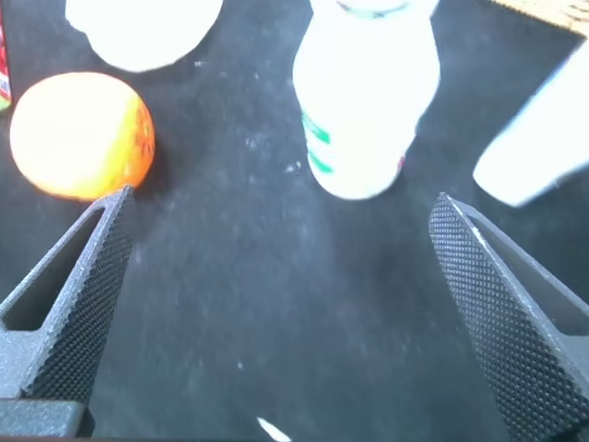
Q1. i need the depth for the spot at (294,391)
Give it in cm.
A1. The distance from the camera to the spot at (294,391) is 21.6 cm.

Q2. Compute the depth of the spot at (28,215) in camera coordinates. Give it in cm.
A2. In this image, the depth of the spot at (28,215) is roughly 25.7 cm.

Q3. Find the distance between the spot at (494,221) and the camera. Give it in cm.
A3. Along the camera's viewing axis, the spot at (494,221) is 22.6 cm out.

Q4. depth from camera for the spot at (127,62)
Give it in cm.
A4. The depth of the spot at (127,62) is 27.1 cm.

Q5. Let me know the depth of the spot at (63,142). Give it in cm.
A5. The camera sees the spot at (63,142) at a depth of 19.8 cm.

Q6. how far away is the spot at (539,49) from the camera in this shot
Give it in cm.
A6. The spot at (539,49) appears at a camera distance of 24.7 cm.

